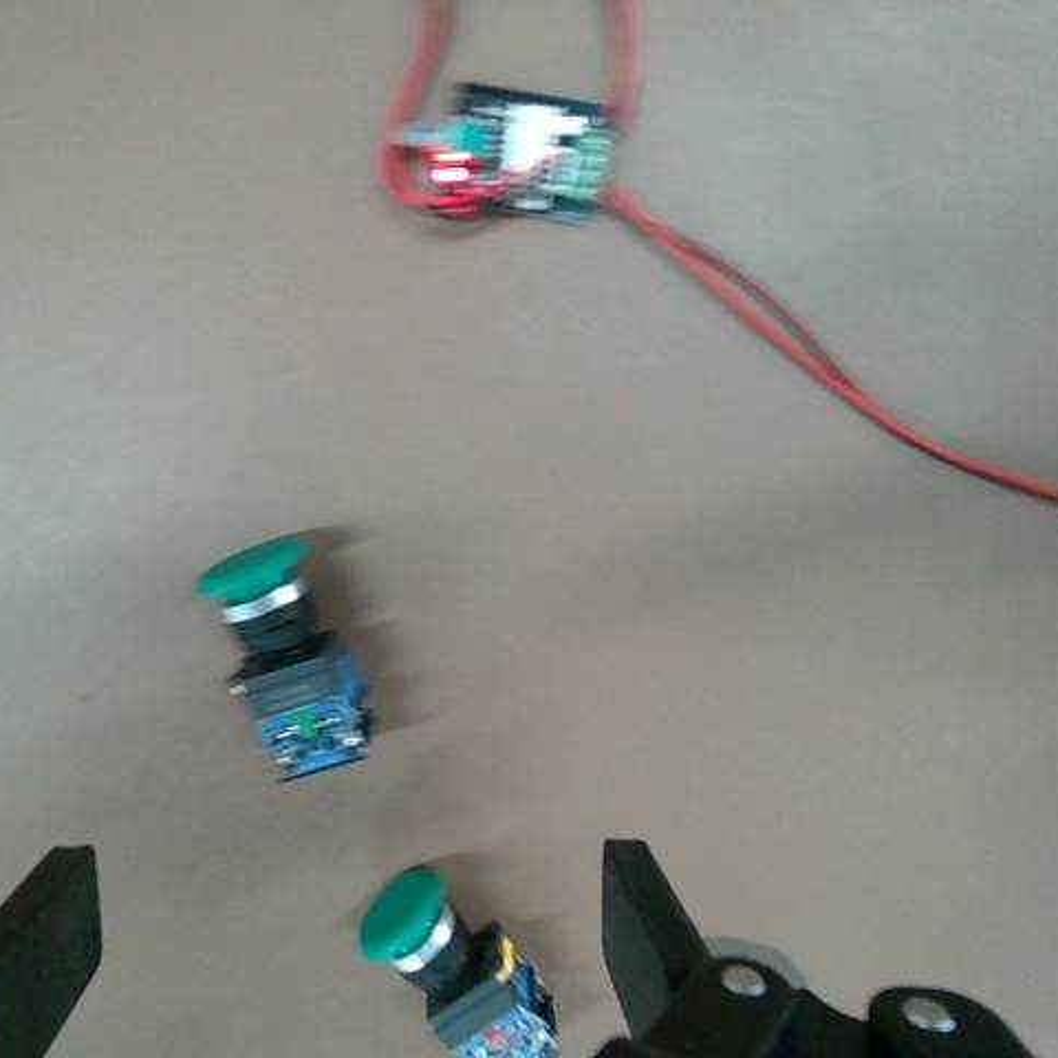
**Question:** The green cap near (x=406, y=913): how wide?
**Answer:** 3.8 centimetres.

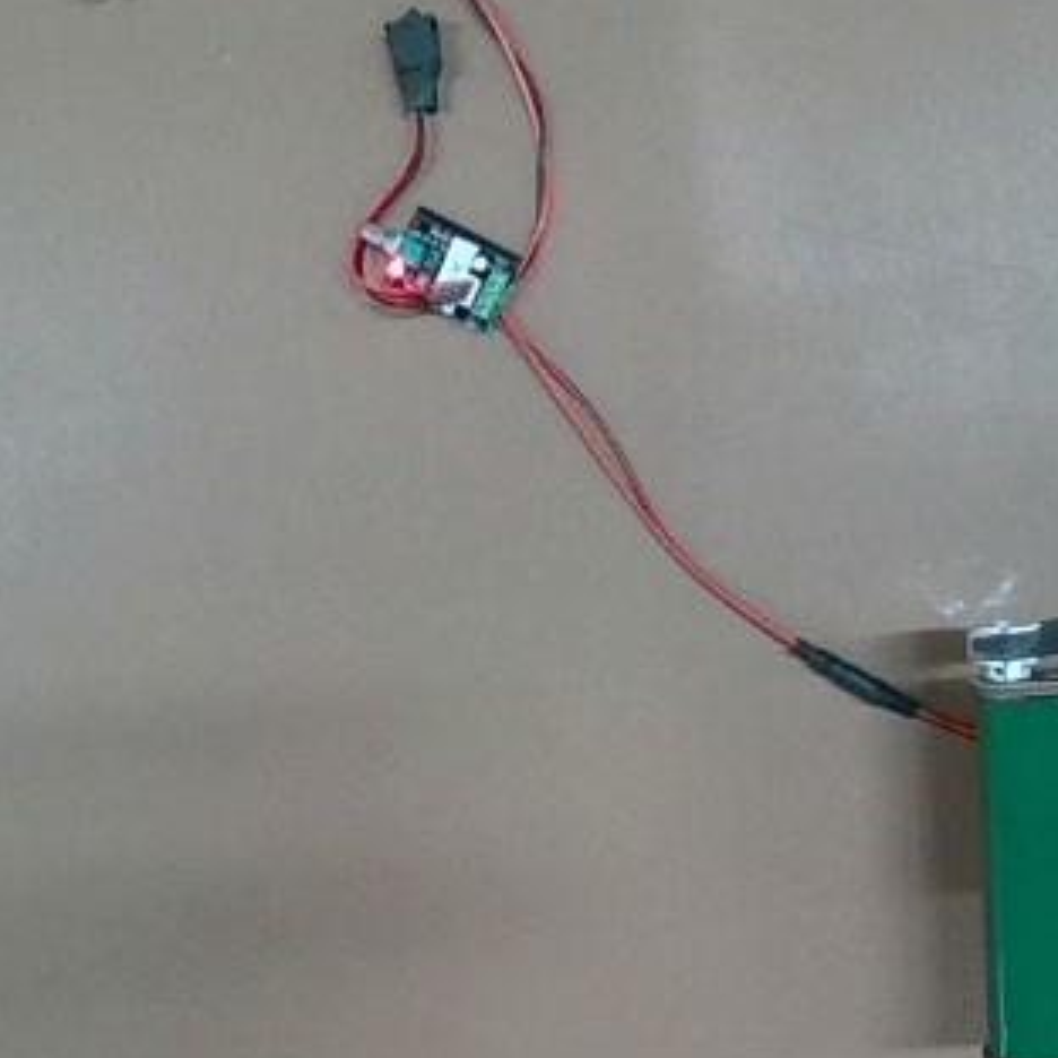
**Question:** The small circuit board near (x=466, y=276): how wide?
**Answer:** 3.6 centimetres.

